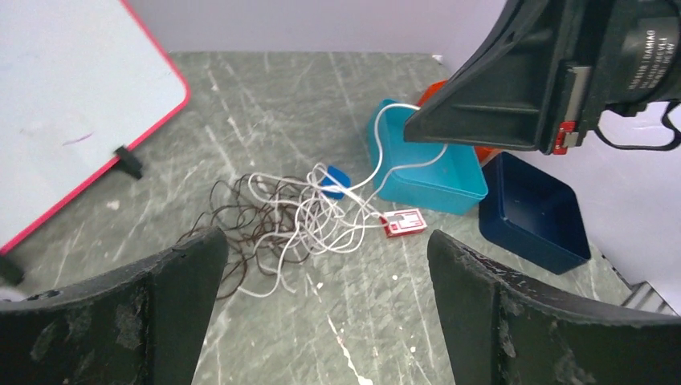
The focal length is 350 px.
1. Which vertical edge of the picture, right or left, is furthest from the teal bin at x=443, y=188?
left
2. If the teal bin at x=443, y=188 were dragged vertically to the bottom of the photo, would the bottom-right quarter contain it?
yes
